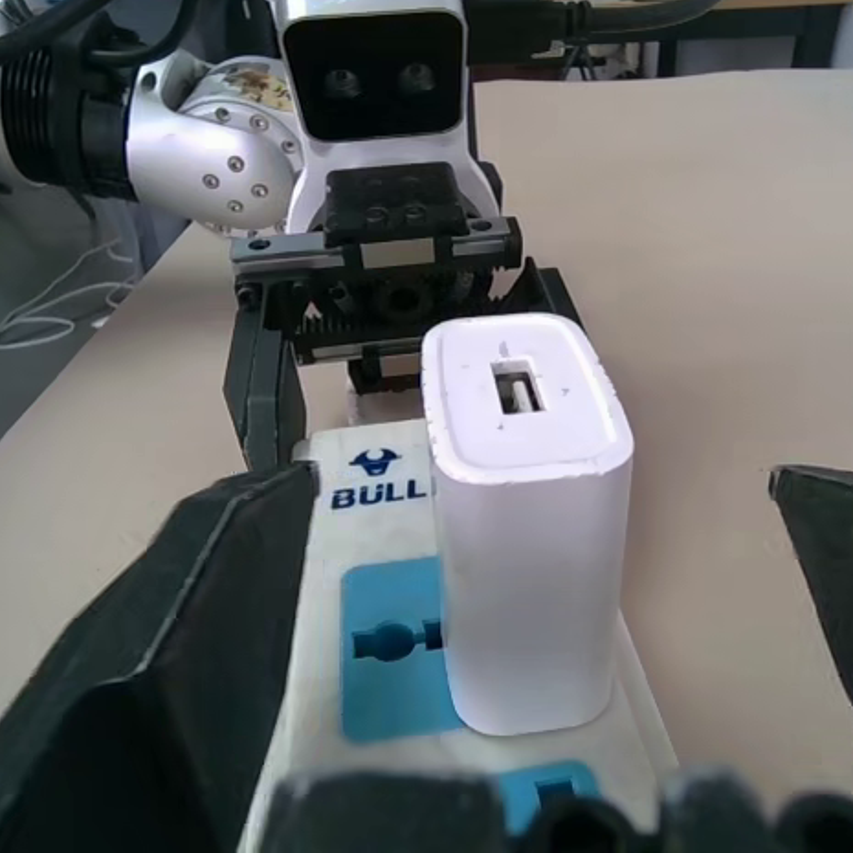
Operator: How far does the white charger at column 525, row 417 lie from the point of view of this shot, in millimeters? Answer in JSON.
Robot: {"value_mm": 98}
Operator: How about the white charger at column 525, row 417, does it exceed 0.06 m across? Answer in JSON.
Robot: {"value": false}
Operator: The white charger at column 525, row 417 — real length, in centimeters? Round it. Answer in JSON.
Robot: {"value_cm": 6}
